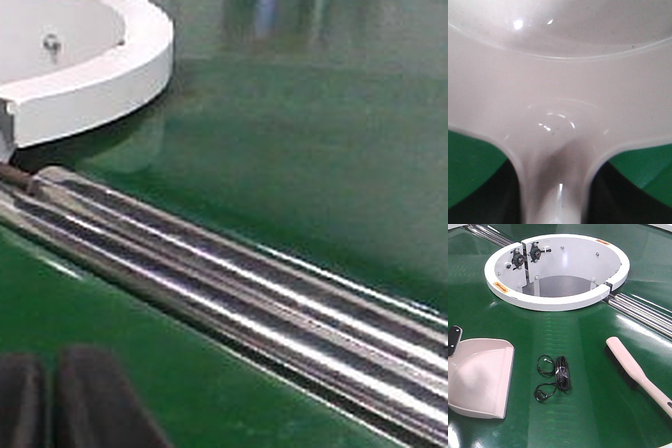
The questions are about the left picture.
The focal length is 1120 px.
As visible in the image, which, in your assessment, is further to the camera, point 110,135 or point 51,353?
point 110,135

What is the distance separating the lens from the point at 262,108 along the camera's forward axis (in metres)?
0.854

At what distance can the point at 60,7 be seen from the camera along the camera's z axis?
1048 mm

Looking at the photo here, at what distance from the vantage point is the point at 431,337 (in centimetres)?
53.6

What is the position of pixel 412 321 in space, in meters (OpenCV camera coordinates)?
(0.086, 0.045, 0.550)

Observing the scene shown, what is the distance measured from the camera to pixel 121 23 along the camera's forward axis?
928mm

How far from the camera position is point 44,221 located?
626 millimetres

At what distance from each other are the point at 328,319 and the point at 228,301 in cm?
4.7

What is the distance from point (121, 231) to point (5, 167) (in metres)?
0.113

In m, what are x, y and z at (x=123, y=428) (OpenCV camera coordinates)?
(-0.009, 0.018, 0.099)

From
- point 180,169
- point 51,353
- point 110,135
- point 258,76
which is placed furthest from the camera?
point 258,76

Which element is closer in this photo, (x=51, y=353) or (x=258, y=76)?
(x=51, y=353)

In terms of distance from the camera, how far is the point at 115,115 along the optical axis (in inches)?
30.48

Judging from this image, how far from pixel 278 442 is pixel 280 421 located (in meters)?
0.015

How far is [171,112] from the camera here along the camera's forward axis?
83.4 centimetres

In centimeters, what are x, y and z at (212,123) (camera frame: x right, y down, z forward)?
(-0.8, -7.2, 81.4)

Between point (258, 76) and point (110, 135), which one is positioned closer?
point (110, 135)

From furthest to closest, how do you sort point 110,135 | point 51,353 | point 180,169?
point 110,135
point 180,169
point 51,353

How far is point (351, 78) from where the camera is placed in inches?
36.88

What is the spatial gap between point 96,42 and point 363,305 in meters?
0.498

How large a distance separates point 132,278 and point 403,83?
43.5cm

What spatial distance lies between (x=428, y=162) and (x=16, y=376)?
661 millimetres

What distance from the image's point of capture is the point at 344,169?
0.740m
